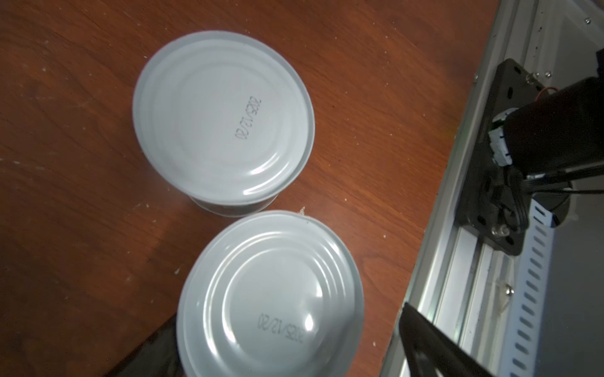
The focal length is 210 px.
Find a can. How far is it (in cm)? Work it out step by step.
Location: (223, 115)
Endpoints: (168, 181), (278, 54)
Apparent span = √((278 − 168)² + (181 − 54)²) = 168 px
True span ≈ 7.5 cm
Distance = focal length × true span / apparent span = 210 × 7.5 / 168 = 9.4 cm
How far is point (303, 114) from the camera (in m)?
0.10
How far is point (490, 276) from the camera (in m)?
0.20
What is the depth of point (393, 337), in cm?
16.5
